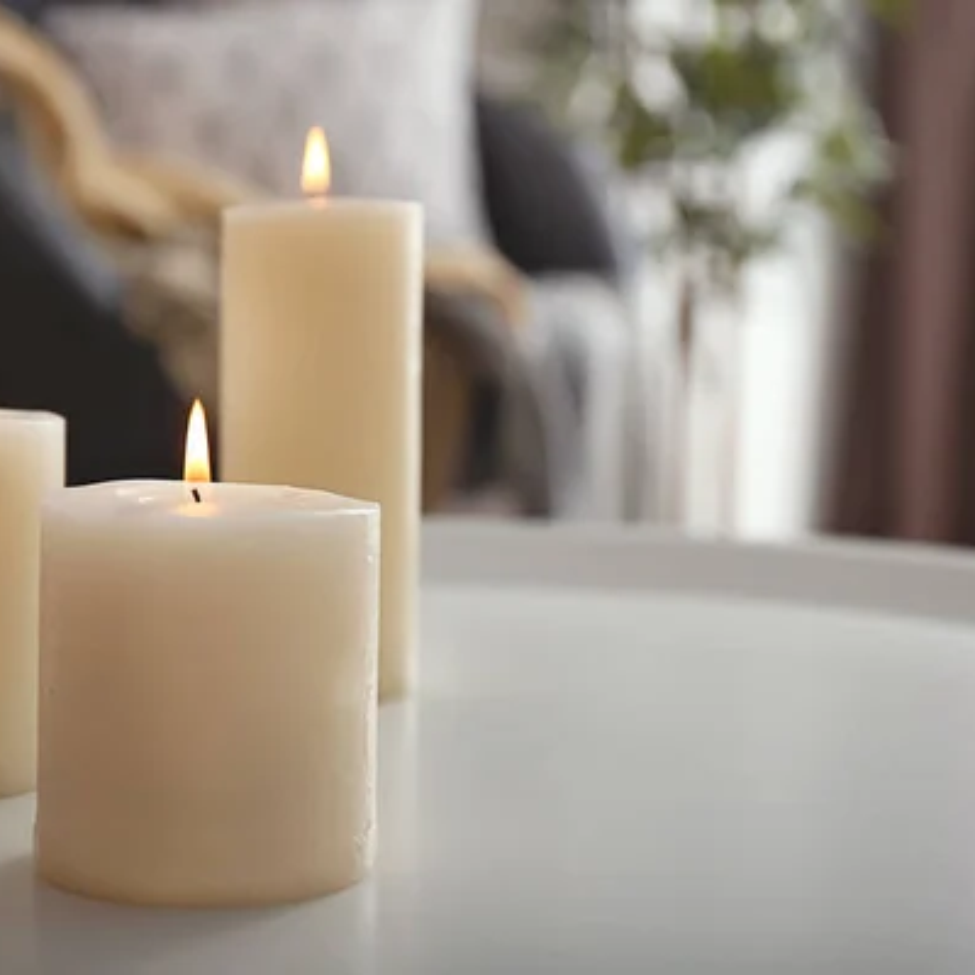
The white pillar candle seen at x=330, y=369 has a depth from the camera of 80.8 cm.
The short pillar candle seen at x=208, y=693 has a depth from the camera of 61.3 cm.
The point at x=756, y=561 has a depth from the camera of 106.3 cm.
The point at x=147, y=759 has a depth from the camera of 61.3 cm.
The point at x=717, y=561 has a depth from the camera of 106.5 cm.
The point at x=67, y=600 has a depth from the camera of 62.5 cm.
